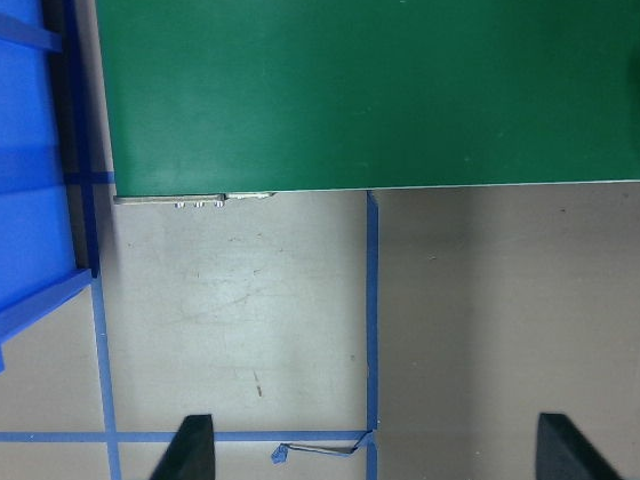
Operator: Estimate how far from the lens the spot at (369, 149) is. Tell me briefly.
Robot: Roughly 37 cm from the viewpoint.
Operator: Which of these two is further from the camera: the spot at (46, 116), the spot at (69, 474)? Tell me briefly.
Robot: The spot at (69, 474).
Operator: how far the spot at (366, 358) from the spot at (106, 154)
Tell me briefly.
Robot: Close to 28 cm.
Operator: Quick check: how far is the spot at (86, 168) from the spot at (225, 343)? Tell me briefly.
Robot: ~19 cm
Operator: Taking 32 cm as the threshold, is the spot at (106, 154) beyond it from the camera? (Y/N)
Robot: Y
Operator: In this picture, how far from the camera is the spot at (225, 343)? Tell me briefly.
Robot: 47 cm from the camera.
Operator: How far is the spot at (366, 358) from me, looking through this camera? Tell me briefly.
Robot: The depth is 47 cm.
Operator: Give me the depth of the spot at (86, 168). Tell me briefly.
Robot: Roughly 45 cm from the viewpoint.
